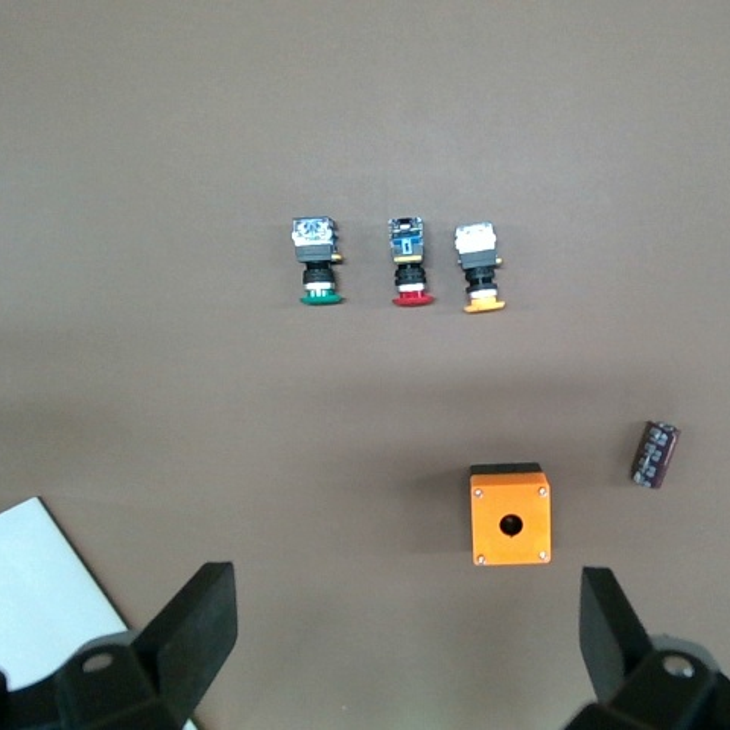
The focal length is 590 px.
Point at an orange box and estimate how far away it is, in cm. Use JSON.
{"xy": [507, 493], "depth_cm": 53.9}
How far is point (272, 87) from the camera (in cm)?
54.0
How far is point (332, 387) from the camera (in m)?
0.59
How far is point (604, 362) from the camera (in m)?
0.58
